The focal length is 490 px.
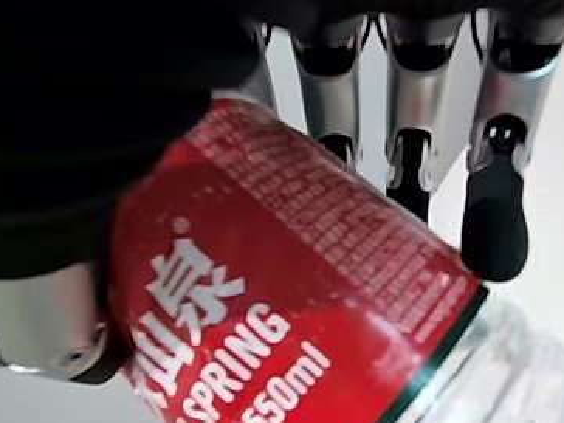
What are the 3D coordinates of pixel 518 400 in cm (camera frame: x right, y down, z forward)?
(3.8, 3.0, 7.3)

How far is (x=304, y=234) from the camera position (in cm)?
8.0

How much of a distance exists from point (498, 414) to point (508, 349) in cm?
1.1

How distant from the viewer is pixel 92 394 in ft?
3.392

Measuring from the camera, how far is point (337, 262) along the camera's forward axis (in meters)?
0.077

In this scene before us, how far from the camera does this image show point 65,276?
0.247ft

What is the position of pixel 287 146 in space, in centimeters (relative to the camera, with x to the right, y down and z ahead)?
(0.1, -1.2, 9.3)

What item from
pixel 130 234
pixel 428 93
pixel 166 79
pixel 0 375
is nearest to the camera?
pixel 166 79

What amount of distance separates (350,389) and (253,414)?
1.6 centimetres

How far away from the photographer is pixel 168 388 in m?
0.080

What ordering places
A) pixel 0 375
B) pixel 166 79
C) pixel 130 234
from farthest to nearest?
pixel 0 375, pixel 130 234, pixel 166 79

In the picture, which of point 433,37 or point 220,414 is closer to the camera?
point 220,414

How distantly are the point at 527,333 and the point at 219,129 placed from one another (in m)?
0.065

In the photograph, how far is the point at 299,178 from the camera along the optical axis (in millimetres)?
87

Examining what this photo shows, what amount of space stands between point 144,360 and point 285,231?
32 mm

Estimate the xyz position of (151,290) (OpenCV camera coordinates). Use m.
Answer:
(-0.021, 0.013, 0.081)

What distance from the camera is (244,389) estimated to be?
0.074 metres

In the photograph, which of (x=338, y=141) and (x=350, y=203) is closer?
(x=350, y=203)

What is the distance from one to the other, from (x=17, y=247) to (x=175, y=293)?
0.075 ft

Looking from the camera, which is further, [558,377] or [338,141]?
[338,141]

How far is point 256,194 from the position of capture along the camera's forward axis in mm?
84

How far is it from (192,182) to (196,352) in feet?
0.093

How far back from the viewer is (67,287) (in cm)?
7.6
